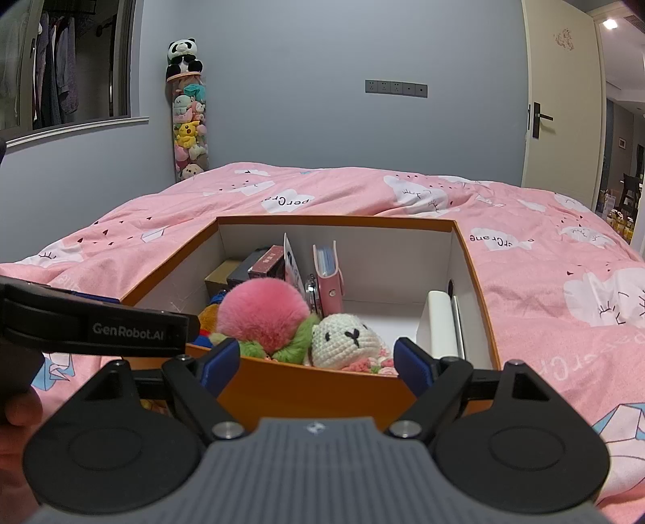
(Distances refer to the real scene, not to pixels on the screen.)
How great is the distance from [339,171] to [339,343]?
697mm

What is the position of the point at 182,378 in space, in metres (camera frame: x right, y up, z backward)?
(-0.039, -0.031, -0.077)

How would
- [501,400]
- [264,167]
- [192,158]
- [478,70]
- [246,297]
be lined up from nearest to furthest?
[501,400] → [246,297] → [264,167] → [478,70] → [192,158]

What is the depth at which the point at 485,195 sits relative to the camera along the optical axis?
0.95m

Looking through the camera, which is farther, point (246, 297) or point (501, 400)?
point (246, 297)

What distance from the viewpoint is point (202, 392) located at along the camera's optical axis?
7.1 centimetres

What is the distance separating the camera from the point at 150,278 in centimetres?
27.2

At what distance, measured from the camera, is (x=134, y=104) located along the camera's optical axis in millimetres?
1565

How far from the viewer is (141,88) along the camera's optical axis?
1.53 meters

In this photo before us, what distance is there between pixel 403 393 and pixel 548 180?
7.717 feet

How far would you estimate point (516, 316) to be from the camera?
281mm

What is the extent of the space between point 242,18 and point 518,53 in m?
2.05

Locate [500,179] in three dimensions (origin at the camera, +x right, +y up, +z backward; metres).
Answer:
(1.322, 0.659, -1.825)

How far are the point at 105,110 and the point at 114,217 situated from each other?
195.6cm

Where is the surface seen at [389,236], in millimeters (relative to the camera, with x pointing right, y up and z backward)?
(82, 40, -337)

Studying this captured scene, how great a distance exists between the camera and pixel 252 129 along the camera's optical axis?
80.62 inches

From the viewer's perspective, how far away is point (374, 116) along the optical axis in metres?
1.88

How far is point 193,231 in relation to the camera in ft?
1.74

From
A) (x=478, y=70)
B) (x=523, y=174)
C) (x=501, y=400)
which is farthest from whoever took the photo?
(x=523, y=174)

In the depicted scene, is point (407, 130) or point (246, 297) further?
point (407, 130)

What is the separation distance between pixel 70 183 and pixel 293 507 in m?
1.80

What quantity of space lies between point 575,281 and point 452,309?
212mm

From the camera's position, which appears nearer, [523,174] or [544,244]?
[544,244]
